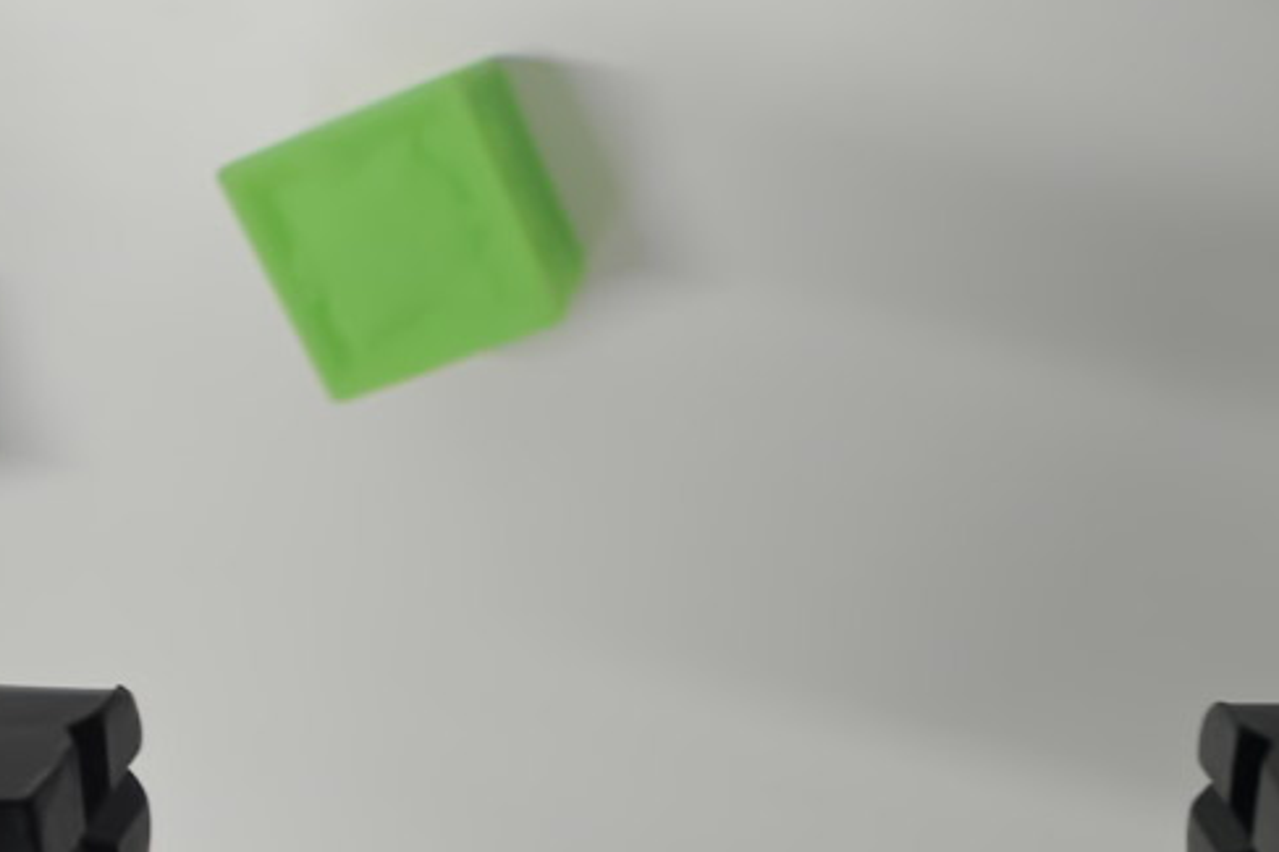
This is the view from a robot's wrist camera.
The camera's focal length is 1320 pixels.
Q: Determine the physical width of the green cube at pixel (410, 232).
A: around 6.7 centimetres
